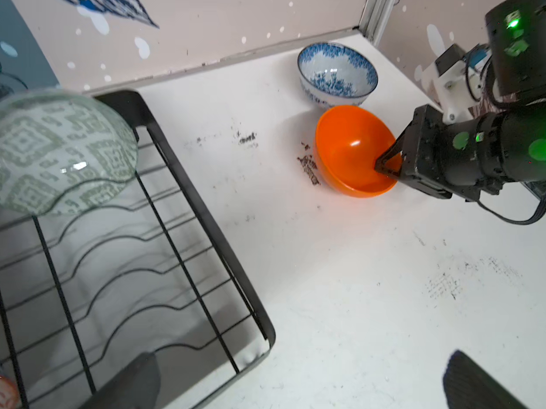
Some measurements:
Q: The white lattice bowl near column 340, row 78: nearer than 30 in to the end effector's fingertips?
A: Yes.
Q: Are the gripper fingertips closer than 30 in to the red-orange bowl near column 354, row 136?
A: Yes.
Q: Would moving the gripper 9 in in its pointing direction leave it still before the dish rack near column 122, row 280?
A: No.
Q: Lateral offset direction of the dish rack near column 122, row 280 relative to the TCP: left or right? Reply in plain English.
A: Pretty sure it's left.
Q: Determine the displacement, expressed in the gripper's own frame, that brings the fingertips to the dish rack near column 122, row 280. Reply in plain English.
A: It's 6.5 in left, 4.0 in down and 5.9 in forward in the gripper's frame.
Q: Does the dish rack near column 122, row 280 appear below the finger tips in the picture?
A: No.
